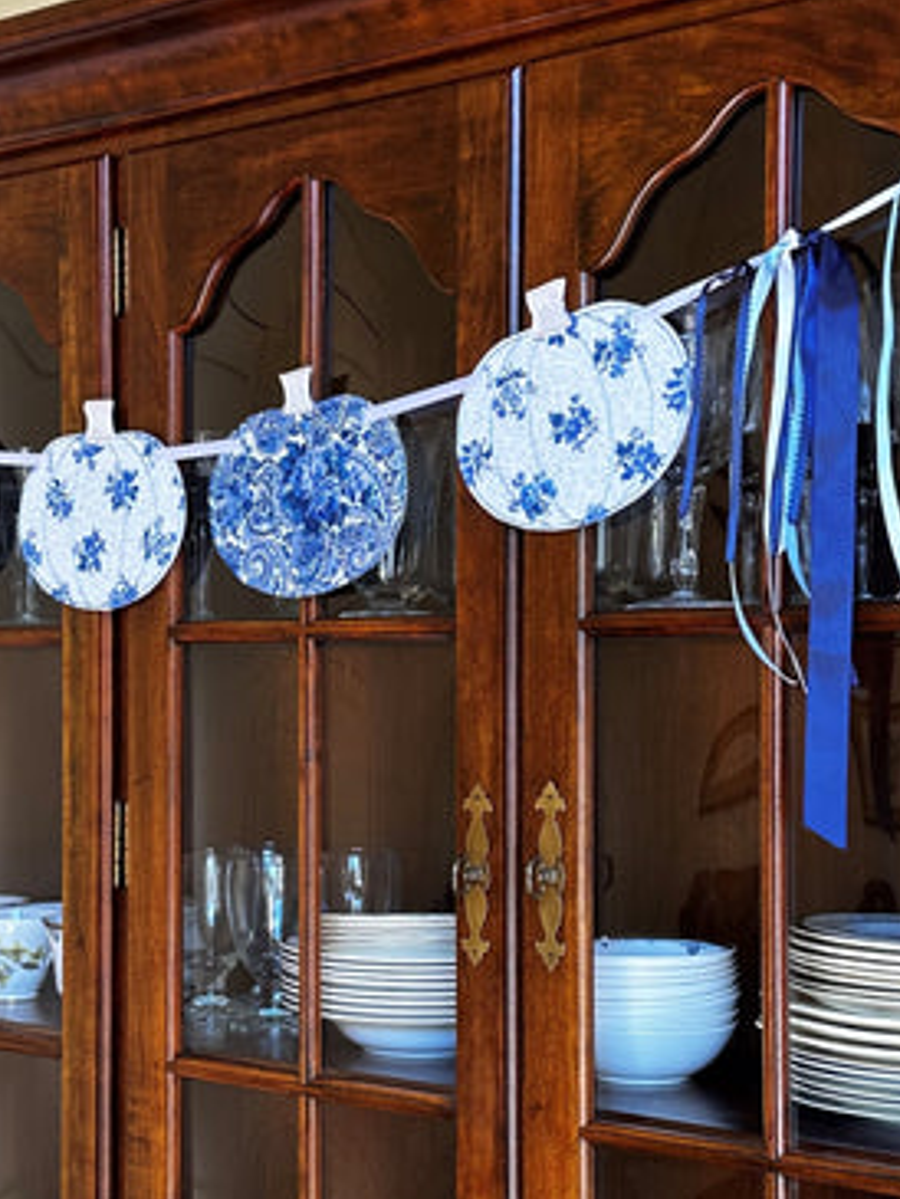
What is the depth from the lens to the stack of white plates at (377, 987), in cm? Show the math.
Edge pixels: (276, 987), (456, 987)
True size parallel to the image plane ≈ 12.9 cm
Apparent size = 456 − 276 = 180 px
Focal length ≈ 2080 px
Depth = focal length × true size / apparent size = 2080 × 12.9 / 180 = 149.1 cm
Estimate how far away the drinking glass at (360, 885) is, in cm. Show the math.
Edge pixels: (321, 879), (399, 879)
True size parallel to the image plane ≈ 5.6 cm
Apparent size = 399 − 321 = 78 px
Depth = focal length × true size / apparent size = 2080 × 5.6 / 78 = 149.3 cm
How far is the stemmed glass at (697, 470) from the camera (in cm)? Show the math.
Edge pixels: (699, 305), (682, 607)
True size parallel to the image plane ≈ 19.6 cm
Apparent size = √((699 − 682)² + (607 − 305)²) = 302 px
Depth = focal length × true size / apparent size = 2080 × 19.6 / 302 = 135.0 cm
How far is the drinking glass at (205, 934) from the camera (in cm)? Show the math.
Edge pixels: (207, 848), (210, 1001)
True size parallel to the image plane ≈ 11.8 cm
Apparent size = √((210 − 207)² + (1001 − 848)²) = 153 px
Depth = focal length × true size / apparent size = 2080 × 11.8 / 153 = 160.4 cm
